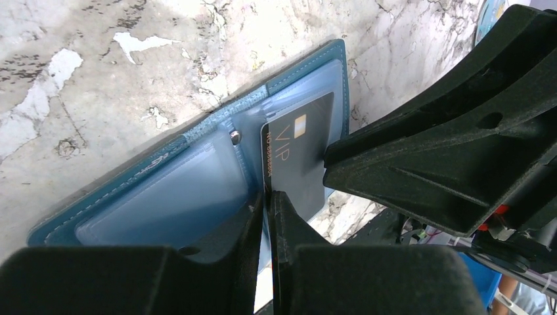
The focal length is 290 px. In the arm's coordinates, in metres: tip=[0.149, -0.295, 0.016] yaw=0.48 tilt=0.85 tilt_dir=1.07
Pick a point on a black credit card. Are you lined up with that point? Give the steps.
Black credit card: at (295, 134)
Going straight down, the gripper lands at: (262, 193)
Gap right in the picture ≈ 0.021 m
Gap up in the picture ≈ 0.028 m
Picture right, in the arm's axes = (cos(yaw), sin(yaw)) = (cos(0.48), sin(0.48)) = (0.887, 0.462)
Picture up, in the arm's axes = (-sin(yaw), cos(yaw)) = (-0.462, 0.887)
Move = gap right · picture right + gap up · picture up = 0.021 · (0.887, 0.462) + 0.028 · (-0.462, 0.887) = (0.006, 0.035) m
Goal = tip + move = (0.149, -0.295) + (0.006, 0.035) = (0.155, -0.260) m
Distance to move = √(0.006² + 0.035²) = 0.036 m
Lined up (within 0.02 m)? 0.036 ≥ 0.02, so no
